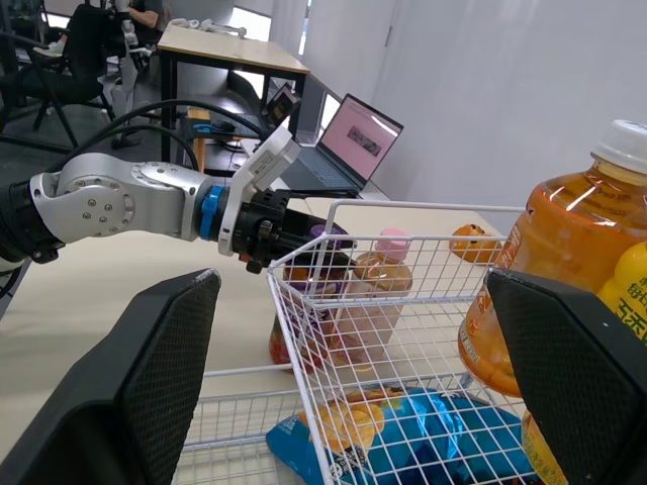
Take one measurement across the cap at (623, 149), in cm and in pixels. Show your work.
Actual span ~ 2.2 cm
Edges: (618, 165), (632, 122)
Apparent span = sqrt((632 - 618)**2 + (165 - 122)**2) = 45 px
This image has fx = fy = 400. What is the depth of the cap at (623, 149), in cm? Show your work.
Distance = focal length * actual span / apparent span = 400 * 2.2 / 45 = 19.6 cm
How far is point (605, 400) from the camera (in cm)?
6.3
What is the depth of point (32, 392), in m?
0.336
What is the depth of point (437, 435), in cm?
26.3
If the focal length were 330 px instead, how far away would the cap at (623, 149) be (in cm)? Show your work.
Distance = focal length * actual span / apparent span = 330 * 2.2 / 45 = 16.1 cm
